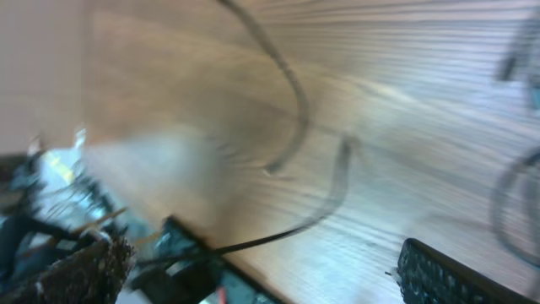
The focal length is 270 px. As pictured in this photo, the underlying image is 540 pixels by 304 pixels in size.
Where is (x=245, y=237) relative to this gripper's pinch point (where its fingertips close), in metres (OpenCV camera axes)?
(-0.038, 0.118, 0.385)

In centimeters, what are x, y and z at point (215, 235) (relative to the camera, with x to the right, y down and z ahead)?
(-9.9, 16.0, 51.9)

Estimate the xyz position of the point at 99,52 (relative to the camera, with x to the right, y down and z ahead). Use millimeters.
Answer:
(-409, -239, 663)

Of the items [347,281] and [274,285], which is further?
[274,285]

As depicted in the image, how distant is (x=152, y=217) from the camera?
0.622 metres

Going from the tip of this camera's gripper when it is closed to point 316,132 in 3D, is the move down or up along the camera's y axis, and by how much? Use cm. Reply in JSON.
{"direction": "up", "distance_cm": 6.1}

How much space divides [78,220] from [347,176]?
315.9cm

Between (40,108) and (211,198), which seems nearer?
(211,198)

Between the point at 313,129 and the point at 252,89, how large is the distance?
12.2 centimetres

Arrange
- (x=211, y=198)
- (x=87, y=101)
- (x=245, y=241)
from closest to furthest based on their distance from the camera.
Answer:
(x=245, y=241)
(x=211, y=198)
(x=87, y=101)

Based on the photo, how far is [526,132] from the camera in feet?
0.886

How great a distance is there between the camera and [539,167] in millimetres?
268

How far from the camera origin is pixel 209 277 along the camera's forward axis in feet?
1.563

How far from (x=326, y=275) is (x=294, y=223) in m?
0.088

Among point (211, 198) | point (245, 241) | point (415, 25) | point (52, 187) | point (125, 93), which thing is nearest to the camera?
point (415, 25)

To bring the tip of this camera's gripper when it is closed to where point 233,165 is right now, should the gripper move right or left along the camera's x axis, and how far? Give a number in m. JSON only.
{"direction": "left", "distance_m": 0.059}

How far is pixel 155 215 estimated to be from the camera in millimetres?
614

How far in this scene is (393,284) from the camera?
0.354 metres

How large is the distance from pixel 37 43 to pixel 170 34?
1.135ft

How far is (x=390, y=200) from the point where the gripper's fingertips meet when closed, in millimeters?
296

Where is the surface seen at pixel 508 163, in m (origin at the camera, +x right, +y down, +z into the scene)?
(0.249, 0.013, 0.280)

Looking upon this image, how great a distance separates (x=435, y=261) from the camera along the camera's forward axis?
75mm

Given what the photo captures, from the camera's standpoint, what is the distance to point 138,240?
2164 mm

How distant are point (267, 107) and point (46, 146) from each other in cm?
63.9

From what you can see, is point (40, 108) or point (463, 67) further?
point (40, 108)

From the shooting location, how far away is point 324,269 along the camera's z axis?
0.405 m

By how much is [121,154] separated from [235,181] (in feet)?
1.153
